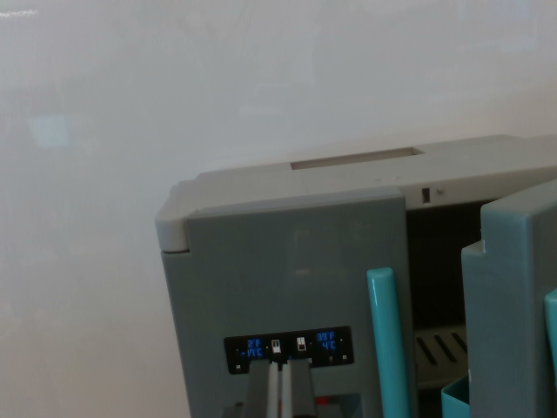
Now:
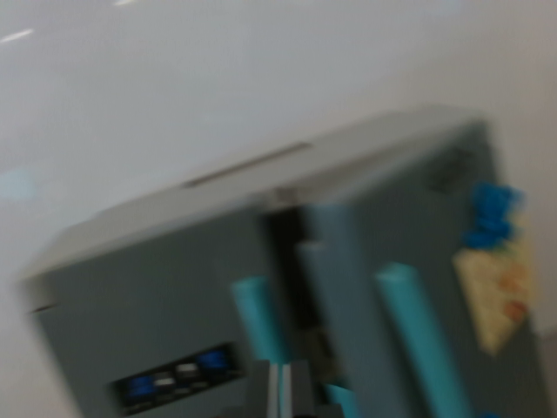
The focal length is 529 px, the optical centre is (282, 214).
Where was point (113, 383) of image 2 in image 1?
[225, 339]
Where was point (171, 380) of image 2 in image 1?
[279, 350]
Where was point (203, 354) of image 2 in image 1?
[318, 332]
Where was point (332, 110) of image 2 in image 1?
[448, 121]
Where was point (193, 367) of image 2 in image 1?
[303, 342]
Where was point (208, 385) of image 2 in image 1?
[313, 363]
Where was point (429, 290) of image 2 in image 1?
out of view
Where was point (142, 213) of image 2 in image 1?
[267, 182]
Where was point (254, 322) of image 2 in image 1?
[378, 313]
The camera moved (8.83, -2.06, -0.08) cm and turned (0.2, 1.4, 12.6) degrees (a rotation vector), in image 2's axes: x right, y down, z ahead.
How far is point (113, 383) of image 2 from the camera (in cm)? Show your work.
In image 1: (225, 339)
Lens distortion: small
With the camera's turn undone = (225, 339) rotated by (-0.2, -1.4, -12.6) degrees = (241, 352)
Shift in x = 241 - 113 = 128 px
Pixels from centre = 241 - 282 = -41 px
Depth = (focal length * move right - pixels from centre * move ahead) / shift = (529 * 8.83 - (-41) * (-0.08)) / 128 = (4671.07 - 3.28) / 128 = 4667.79 / 128 = 36.5 cm
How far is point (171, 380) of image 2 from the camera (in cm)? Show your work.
In image 1: (279, 350)
Lens distortion: small
With the camera's turn undone = (279, 350) rotated by (-0.2, -1.4, -12.6) degrees = (296, 351)
Shift in x = 296 - 171 = 125 px
Pixels from centre = 296 - 282 = 14 px
Depth = (focal length * move right - pixels from centre * move ahead) / shift = (529 * 8.83 - 14 * (-0.08)) / 125 = (4671.07 - (-1.12)) / 125 = 4672.19 / 125 = 37.4 cm
